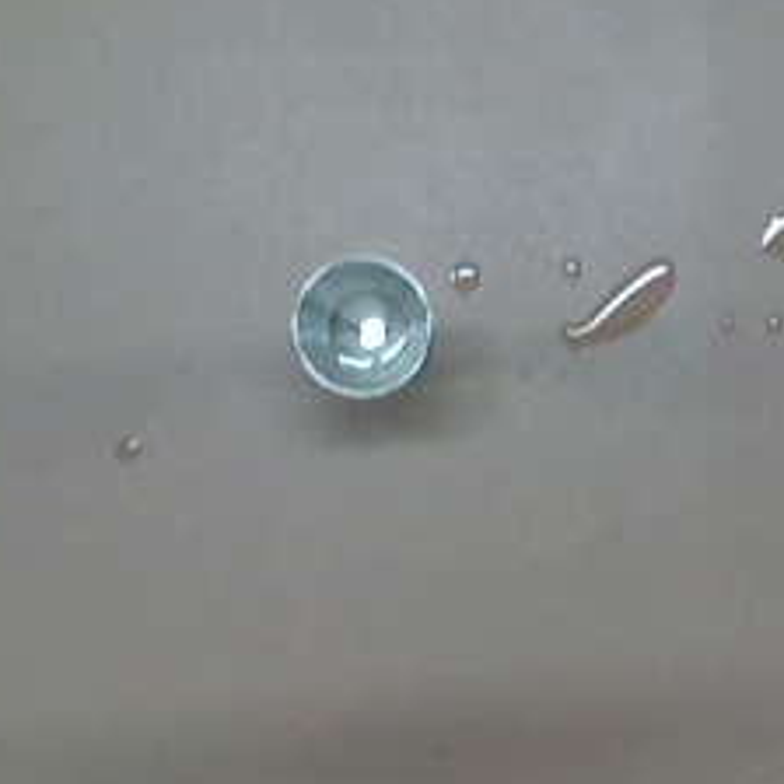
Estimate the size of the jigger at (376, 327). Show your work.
Real size ≈ 5.7 cm
Edge pixels: (292, 337), (431, 322)
Size in pixels = √((431 − 292)² + (337 − 322)²) = 140 px
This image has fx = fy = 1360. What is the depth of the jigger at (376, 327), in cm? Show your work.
Depth = focal length × real size ÷ size in pixels = 1360 × 5.7 ÷ 140 = 55.4 cm
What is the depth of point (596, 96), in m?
0.571
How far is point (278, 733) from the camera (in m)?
0.587
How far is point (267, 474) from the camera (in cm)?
57.8
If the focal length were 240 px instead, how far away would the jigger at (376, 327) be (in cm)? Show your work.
Depth = focal length × real size ÷ size in pixels = 240 × 5.7 ÷ 140 = 9.8 cm
